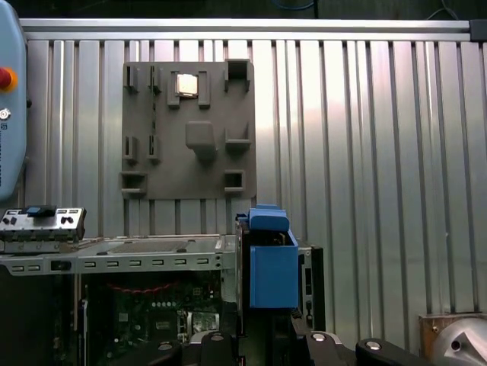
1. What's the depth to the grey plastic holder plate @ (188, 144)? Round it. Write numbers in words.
thirty-three centimetres
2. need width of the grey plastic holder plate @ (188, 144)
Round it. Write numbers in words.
twenty centimetres
